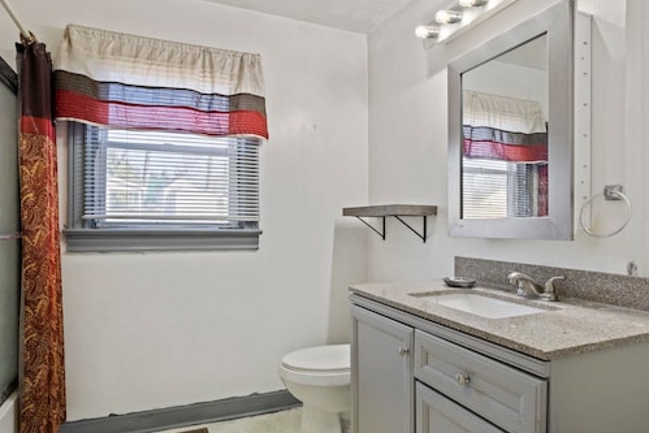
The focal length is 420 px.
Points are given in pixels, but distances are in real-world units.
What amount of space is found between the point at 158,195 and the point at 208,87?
25.7 inches

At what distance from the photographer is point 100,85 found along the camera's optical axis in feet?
6.84

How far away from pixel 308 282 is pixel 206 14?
1.66 m

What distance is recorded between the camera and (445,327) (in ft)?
4.01

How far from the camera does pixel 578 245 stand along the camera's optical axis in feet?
4.77

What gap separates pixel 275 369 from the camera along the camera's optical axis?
248 centimetres

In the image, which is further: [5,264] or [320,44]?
[320,44]

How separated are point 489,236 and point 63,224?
6.59ft

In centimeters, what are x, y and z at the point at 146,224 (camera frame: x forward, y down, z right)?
(222, 4, -95)

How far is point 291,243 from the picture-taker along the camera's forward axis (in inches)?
100

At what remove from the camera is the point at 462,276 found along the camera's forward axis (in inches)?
75.6

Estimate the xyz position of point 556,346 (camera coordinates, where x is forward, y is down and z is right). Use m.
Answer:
(0.93, 0.28, 0.51)

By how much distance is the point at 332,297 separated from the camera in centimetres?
265

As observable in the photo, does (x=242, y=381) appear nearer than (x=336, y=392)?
No

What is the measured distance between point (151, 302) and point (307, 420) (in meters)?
1.02

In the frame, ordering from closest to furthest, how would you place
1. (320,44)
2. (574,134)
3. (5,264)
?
1. (574,134)
2. (5,264)
3. (320,44)

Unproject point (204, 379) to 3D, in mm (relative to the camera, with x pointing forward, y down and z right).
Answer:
(2322, 910, -670)

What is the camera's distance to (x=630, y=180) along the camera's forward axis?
1.31 metres

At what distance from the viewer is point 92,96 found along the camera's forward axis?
2053mm

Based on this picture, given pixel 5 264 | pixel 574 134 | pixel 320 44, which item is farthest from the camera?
pixel 320 44

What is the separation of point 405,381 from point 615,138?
103 centimetres

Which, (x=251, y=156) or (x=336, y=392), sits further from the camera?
(x=251, y=156)

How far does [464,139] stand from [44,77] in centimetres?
194
